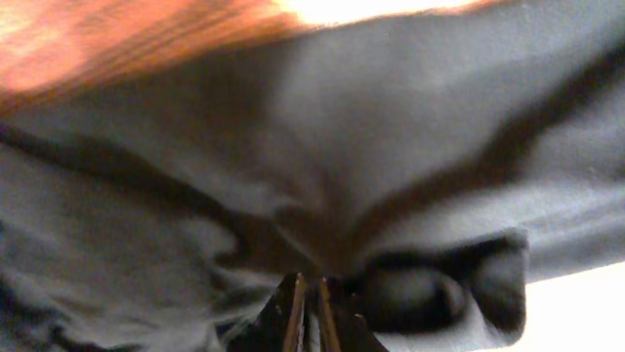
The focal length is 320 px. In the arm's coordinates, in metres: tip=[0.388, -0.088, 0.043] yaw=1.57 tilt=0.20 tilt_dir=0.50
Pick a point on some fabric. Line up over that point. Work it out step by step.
Fabric: at (356, 151)
Going straight down, the gripper lands at: (302, 205)
Gap right in the image ≈ 0.019 m
Gap up in the image ≈ 0.025 m
Image right, in the arm's axes = (cos(yaw), sin(yaw)) = (cos(1.57), sin(1.57)) = (0.001, 1.000)
Image up, in the arm's axes = (-sin(yaw), cos(yaw)) = (-1.000, 0.001)
Move = gap right · image right + gap up · image up = 0.019 · (0.001, 1.000) + 0.025 · (-1.000, 0.001) = (-0.025, 0.019) m
Target = tip + move = (0.388, -0.088) + (-0.025, 0.019) = (0.363, -0.069) m
Distance to move = √((-0.025)² + 0.019²) = 0.031 m
Already lined up (within 0.02 m)? 0.031 ≥ 0.02, so no
